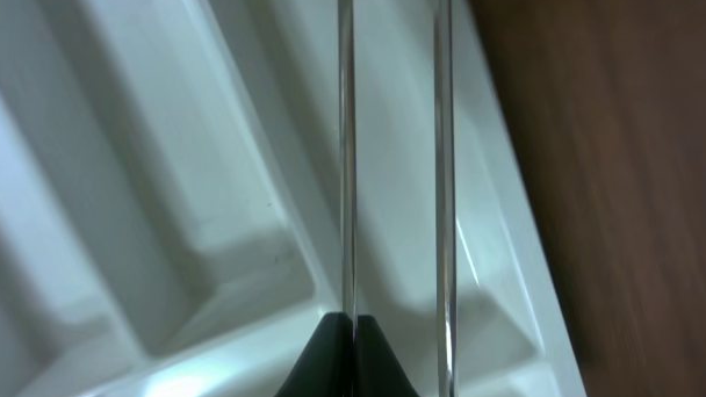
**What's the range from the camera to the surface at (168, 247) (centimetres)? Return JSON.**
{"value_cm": 22.8}

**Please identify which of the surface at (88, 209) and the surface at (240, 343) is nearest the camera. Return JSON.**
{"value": "surface at (88, 209)"}

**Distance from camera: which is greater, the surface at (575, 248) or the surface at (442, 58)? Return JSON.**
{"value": "surface at (575, 248)"}

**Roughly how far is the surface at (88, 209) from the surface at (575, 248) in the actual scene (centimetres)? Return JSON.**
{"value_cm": 30.5}

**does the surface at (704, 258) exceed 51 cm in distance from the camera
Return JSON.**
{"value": false}

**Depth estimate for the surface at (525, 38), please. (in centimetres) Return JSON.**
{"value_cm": 23.6}

